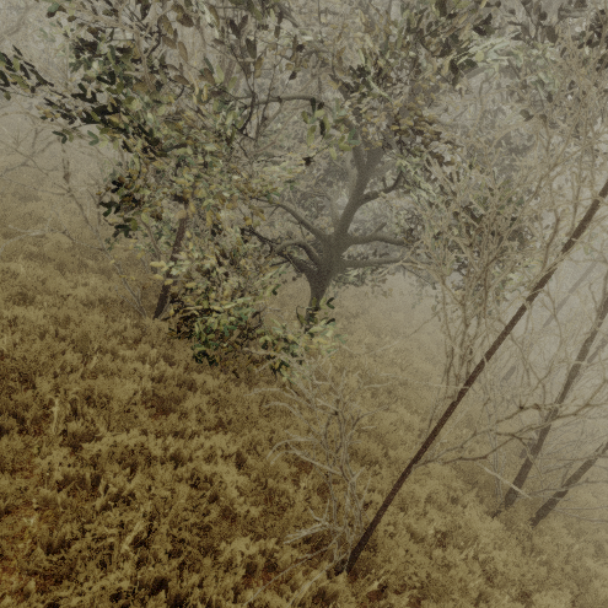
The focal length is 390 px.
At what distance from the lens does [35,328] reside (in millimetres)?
6714

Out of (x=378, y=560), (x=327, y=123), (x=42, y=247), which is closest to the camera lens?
(x=327, y=123)

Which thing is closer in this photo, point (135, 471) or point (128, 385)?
point (135, 471)

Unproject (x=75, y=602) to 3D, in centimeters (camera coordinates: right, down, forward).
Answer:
(-184, 243, 321)

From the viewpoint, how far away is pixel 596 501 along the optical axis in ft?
25.9

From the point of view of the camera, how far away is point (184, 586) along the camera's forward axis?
3.90m

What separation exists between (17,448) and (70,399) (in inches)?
38.4

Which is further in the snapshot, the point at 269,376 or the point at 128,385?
the point at 269,376

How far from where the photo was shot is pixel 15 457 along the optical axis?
14.2 ft

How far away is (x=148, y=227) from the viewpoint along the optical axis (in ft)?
22.3

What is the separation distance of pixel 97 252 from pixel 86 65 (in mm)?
5718

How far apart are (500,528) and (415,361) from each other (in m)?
5.95

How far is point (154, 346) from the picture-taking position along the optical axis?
7.78 meters

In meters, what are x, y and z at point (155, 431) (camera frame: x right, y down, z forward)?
(-2.09, 1.84, 5.68)

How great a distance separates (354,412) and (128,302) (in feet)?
16.2

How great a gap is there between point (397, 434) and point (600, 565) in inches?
165

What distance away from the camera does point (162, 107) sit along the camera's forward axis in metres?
5.09

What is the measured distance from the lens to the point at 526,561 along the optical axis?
559cm

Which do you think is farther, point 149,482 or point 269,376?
point 269,376

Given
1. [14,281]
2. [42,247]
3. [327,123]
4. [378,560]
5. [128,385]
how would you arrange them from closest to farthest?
[327,123] → [378,560] → [128,385] → [14,281] → [42,247]

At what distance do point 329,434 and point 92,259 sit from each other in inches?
300

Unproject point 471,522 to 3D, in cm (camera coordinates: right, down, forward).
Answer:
(253, 331, 557)

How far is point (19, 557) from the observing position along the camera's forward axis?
3840 mm
